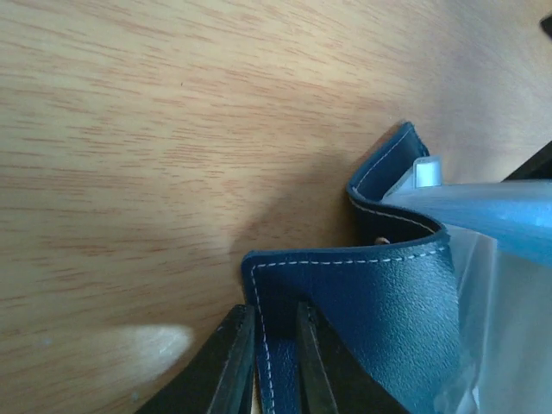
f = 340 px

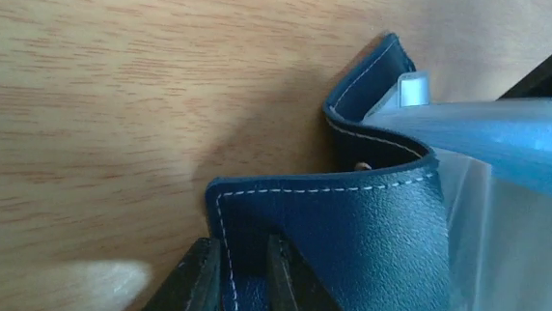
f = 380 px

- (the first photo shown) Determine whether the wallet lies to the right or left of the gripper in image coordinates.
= right
